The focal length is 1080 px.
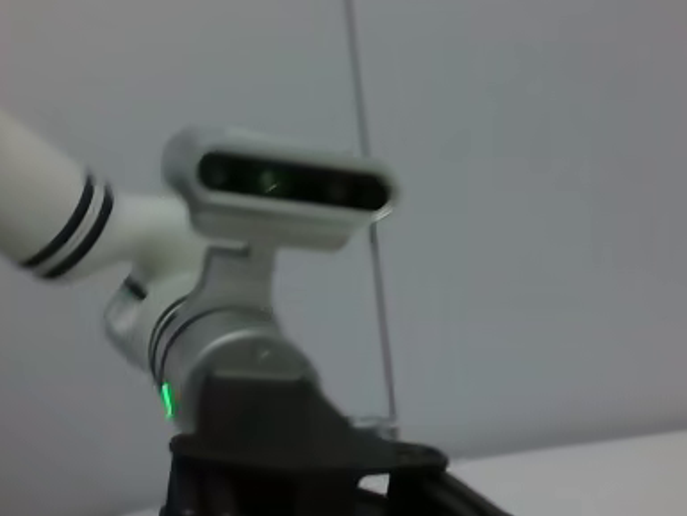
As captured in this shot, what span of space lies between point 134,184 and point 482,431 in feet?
1.072

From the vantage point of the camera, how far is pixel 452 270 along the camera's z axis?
2.702 feet

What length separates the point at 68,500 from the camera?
810 millimetres

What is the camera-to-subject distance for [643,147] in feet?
2.708

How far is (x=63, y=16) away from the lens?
763mm

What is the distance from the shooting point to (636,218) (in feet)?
2.735

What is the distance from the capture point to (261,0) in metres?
0.777

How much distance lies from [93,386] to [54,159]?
1.173 feet

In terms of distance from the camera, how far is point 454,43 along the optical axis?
31.40 inches

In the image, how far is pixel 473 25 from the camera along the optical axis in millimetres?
797

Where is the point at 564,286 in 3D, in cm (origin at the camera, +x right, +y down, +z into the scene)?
(17.2, 2.2, 83.6)

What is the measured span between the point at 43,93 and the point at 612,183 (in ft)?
1.400

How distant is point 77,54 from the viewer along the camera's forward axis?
76.8 centimetres

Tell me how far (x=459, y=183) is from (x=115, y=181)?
25.4cm

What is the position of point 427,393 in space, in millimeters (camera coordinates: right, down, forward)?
(65, 105, 836)

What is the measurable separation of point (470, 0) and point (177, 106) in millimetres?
228

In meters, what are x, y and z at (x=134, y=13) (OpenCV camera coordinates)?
(-0.148, -0.173, 0.768)

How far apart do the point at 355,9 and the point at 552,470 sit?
36.0cm
